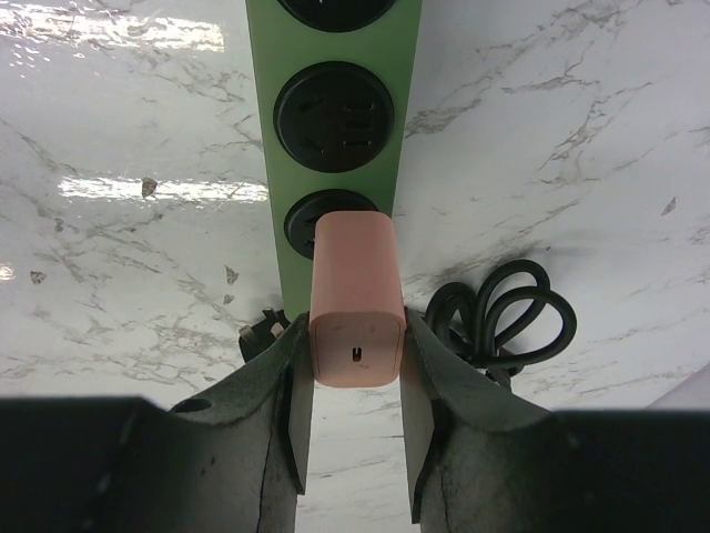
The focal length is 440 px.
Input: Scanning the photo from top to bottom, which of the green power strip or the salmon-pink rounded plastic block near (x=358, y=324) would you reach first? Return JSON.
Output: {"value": "the green power strip"}
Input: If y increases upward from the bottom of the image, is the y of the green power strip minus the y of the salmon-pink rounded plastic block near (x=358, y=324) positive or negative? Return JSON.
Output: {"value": "positive"}
